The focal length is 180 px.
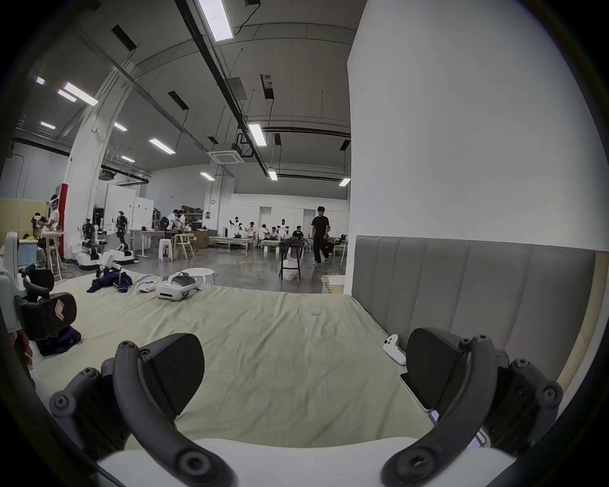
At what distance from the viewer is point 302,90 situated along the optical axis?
4.250 m

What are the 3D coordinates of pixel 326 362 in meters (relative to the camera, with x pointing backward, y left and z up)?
(-0.450, -0.063, -0.343)

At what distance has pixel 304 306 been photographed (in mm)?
882

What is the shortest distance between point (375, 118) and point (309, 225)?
6912 mm

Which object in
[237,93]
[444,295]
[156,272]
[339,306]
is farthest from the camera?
[237,93]

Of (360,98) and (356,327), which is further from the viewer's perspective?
(360,98)

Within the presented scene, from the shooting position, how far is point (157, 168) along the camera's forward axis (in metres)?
7.196

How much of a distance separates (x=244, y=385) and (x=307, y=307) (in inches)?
22.41

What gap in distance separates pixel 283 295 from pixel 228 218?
7.510 metres

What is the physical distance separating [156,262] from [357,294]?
436.9 centimetres

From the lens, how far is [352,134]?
4.915 feet

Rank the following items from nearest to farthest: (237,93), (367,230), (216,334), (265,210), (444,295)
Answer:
(444,295) < (216,334) < (367,230) < (237,93) < (265,210)

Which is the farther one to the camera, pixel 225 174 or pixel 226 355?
pixel 225 174

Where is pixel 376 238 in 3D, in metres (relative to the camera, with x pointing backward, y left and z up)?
(-0.821, -0.342, 0.028)

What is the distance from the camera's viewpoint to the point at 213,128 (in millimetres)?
5787

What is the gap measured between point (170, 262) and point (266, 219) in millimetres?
4682

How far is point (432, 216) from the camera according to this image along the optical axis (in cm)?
47.4

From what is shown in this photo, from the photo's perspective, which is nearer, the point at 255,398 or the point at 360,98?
the point at 255,398

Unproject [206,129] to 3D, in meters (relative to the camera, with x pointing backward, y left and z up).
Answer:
(-5.754, 4.061, 4.751)

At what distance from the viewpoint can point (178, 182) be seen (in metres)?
7.384

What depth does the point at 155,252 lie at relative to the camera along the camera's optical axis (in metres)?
4.333

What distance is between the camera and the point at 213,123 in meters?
5.486

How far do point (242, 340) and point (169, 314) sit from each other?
0.357 metres
